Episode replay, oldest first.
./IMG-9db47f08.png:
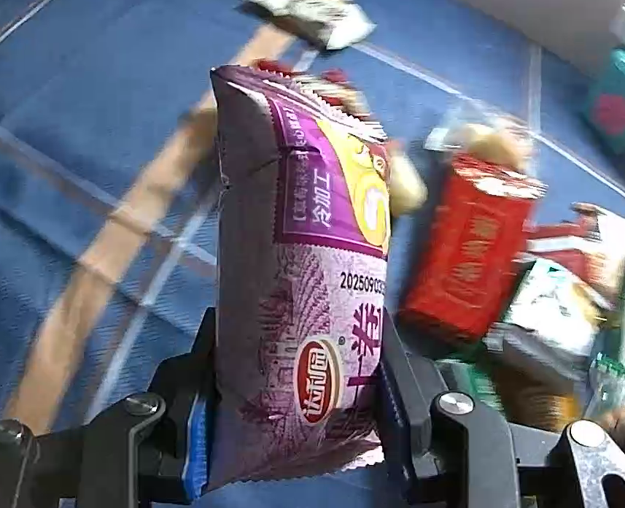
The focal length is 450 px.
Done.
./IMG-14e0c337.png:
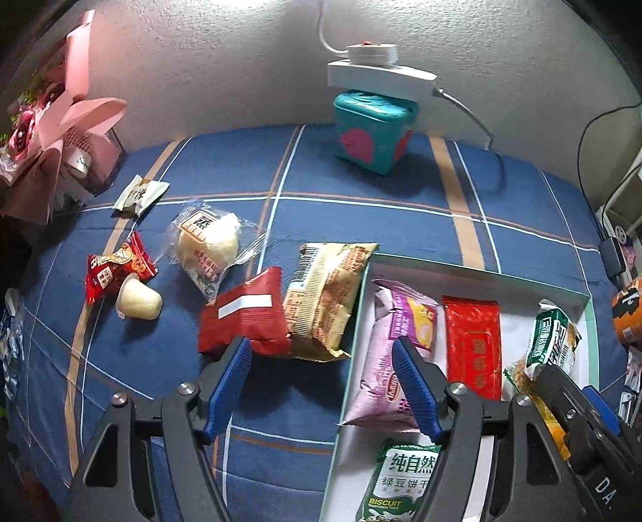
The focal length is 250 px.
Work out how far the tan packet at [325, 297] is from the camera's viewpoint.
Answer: about 16.4 cm
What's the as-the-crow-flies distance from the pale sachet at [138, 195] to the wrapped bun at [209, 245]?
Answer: about 19.7 cm
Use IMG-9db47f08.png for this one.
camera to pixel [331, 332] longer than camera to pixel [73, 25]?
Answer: no
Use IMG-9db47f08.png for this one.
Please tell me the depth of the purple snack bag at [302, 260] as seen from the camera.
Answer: about 9.2 cm
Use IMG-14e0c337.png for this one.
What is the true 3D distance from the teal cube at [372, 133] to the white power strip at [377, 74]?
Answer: about 6.8 cm
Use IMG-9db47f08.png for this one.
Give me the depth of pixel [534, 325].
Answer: about 20.7 cm
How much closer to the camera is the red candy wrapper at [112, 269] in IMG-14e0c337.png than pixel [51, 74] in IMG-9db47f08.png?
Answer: 8.1 cm
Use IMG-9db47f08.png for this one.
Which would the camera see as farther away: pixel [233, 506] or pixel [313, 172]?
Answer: pixel [233, 506]
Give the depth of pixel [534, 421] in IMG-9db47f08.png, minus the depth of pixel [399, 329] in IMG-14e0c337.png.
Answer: 5.8 cm
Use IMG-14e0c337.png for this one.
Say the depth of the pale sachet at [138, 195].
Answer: about 26.0 cm
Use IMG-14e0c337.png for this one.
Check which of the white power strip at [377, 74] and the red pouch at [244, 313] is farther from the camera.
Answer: the white power strip
